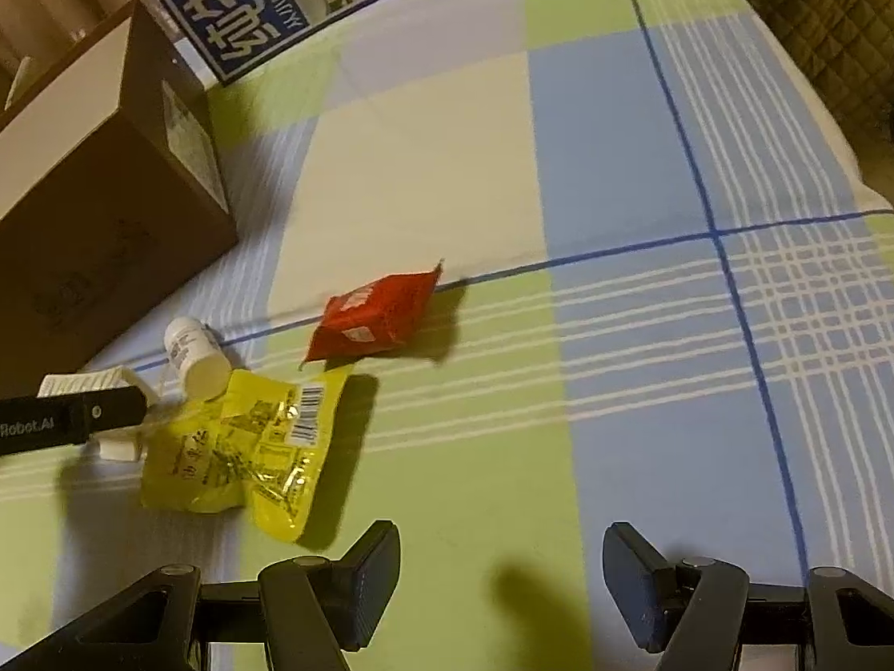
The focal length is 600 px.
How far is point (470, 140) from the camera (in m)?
0.309
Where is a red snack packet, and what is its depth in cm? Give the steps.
Pixel: (371, 319)
Edges: (365, 285), (382, 351)
Span in pixels = √((382 − 365)² + (351 − 285)²) = 68 px
True span ≈ 2.9 cm
Depth = focal length × true span ÷ span in pixels = 600 × 2.9 ÷ 68 = 25.6 cm
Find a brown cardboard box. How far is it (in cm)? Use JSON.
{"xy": [91, 204], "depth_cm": 25.0}
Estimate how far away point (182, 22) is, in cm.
36.1
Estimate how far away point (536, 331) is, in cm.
24.8
